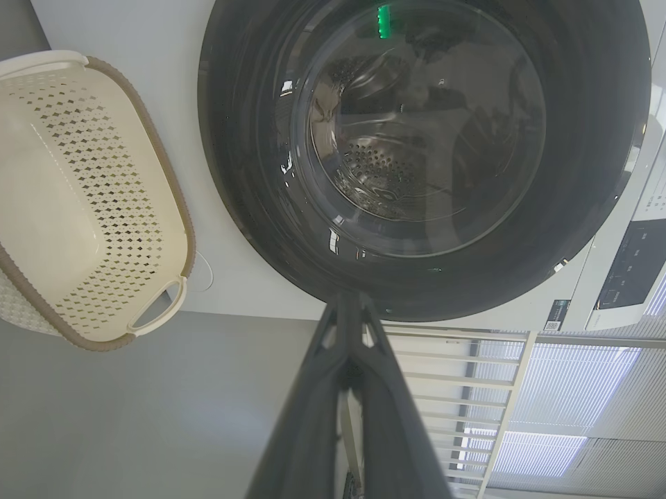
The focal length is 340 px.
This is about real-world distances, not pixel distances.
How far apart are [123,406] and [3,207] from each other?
33.0 cm

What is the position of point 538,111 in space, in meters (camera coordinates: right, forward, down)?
(0.208, 0.320, -0.139)

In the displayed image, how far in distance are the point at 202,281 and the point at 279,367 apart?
0.653 m

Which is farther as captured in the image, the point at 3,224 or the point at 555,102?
the point at 3,224

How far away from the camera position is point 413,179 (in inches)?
16.46

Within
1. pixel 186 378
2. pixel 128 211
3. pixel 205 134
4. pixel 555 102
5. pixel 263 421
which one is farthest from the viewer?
pixel 263 421

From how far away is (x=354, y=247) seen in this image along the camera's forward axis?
1.488ft

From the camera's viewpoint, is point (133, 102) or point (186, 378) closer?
point (133, 102)

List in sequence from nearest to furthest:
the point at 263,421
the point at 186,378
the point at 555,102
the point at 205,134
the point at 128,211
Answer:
the point at 555,102
the point at 205,134
the point at 128,211
the point at 186,378
the point at 263,421

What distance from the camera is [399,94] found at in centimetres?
37.6

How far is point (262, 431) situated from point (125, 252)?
2.439 ft

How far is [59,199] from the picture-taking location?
1.475 feet

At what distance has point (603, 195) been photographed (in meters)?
0.320

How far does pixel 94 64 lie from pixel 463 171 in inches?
15.92

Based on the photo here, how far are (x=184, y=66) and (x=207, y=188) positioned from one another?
150mm

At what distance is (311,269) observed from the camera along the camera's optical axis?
1.489 ft

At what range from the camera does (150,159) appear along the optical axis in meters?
0.441

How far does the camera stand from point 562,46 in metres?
0.271

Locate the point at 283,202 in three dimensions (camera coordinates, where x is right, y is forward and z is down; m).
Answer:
(-0.060, 0.421, -0.058)

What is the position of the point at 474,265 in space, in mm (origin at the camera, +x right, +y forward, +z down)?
(181, 417, 21)

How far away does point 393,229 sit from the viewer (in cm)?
45.3

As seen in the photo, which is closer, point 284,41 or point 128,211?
point 284,41

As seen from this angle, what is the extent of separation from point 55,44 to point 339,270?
43.3cm
